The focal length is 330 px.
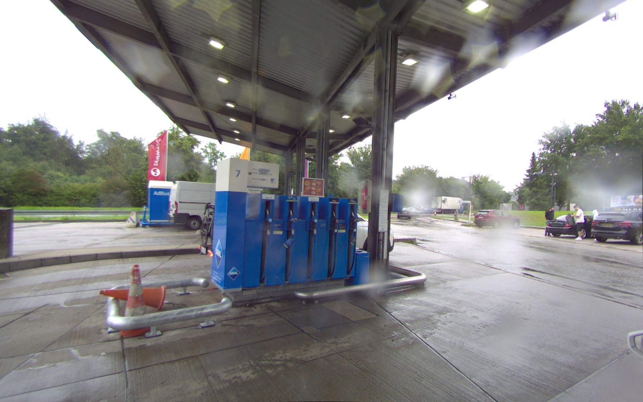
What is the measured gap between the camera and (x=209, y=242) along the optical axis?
448 cm

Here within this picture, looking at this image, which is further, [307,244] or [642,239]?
[642,239]

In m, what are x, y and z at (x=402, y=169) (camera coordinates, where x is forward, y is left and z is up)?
(77.49, -18.48, 7.81)

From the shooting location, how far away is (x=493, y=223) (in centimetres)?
2990

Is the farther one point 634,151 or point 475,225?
point 634,151

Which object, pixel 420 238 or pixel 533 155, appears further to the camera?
pixel 533 155

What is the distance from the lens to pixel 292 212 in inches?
202

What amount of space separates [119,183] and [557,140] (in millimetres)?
59924

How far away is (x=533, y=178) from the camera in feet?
150

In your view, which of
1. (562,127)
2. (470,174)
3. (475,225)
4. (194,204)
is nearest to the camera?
(194,204)

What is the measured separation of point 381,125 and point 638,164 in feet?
164

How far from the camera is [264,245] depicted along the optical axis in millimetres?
4769

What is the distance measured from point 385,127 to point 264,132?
14984mm

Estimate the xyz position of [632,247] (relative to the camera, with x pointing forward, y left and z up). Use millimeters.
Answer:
(13894, -12993, -1778)

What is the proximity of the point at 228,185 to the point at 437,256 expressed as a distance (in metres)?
6.73

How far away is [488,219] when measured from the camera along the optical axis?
97.5 ft

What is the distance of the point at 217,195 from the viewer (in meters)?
4.89

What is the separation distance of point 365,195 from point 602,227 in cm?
1728

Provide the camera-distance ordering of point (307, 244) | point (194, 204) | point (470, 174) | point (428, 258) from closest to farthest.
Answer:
point (307, 244) → point (428, 258) → point (194, 204) → point (470, 174)

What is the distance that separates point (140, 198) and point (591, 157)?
57.8 metres

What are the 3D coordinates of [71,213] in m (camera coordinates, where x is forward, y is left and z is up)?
(22.20, 17.00, -0.66)

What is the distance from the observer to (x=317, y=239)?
540cm

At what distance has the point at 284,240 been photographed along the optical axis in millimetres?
4979
